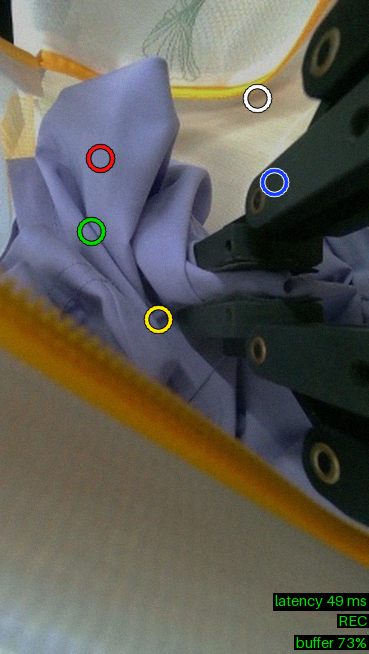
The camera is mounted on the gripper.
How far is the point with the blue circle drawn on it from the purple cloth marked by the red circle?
52mm
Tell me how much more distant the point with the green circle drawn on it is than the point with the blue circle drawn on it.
31mm
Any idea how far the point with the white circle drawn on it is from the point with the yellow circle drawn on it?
129mm
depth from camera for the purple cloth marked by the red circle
91mm
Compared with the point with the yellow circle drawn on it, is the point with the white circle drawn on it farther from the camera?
yes
